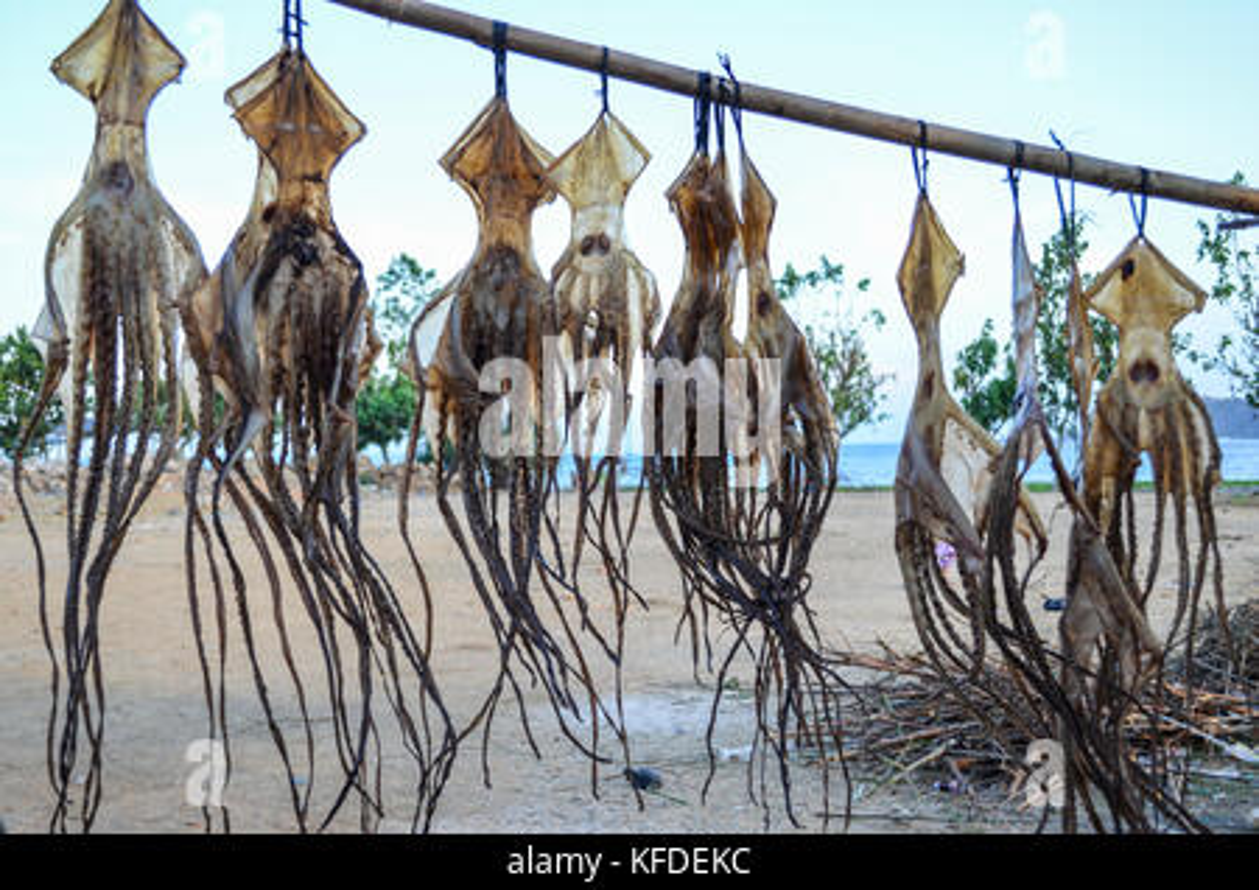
Operator: In this image, is the hanging squid at pixel (303, 465) narrower than 9 centimetres? Answer yes or no.
Robot: No
Operator: How far does the camera sit from the hanging squid at pixel (303, 465) (cm)? Write numbers in words.
Robot: Two hundred twenty-three centimetres
Operator: Check the length of the hanging squid at pixel (303, 465). Answer in cm. Write numbers in words.
Robot: One hundred centimetres
